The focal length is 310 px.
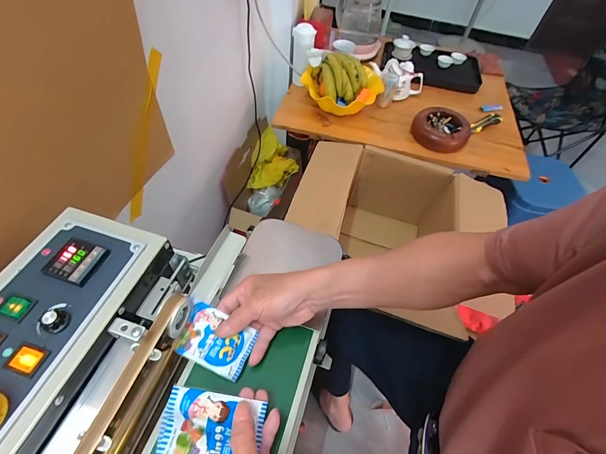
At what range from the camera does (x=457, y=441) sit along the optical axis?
341 mm

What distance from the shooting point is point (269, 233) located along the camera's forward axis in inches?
21.10

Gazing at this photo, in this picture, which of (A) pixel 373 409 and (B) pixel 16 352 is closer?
(B) pixel 16 352

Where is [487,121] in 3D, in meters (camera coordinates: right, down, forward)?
(0.603, -0.344, 1.025)

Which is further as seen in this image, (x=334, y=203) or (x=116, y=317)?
(x=334, y=203)

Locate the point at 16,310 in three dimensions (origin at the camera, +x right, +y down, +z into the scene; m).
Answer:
(-0.287, 0.084, 0.314)

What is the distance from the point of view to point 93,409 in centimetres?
29.9

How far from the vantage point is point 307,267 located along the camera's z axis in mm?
537

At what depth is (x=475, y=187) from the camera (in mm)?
876

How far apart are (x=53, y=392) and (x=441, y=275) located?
1.391 feet

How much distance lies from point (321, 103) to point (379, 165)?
254 millimetres

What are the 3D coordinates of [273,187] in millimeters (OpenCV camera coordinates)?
(-114, -150, 1203)

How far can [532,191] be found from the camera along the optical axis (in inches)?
42.55

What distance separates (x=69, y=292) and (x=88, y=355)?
6.9cm

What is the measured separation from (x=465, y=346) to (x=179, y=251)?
1.850ft

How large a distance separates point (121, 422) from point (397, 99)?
109.9 centimetres

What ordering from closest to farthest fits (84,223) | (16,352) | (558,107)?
(16,352) → (84,223) → (558,107)

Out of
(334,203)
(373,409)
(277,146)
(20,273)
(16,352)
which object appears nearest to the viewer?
(16,352)

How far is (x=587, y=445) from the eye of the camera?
7.69 inches

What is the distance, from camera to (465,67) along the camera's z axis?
1160 mm

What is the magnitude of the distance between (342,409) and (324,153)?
0.71 metres

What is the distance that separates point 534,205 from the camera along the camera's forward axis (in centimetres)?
106.2

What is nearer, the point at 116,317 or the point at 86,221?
the point at 116,317
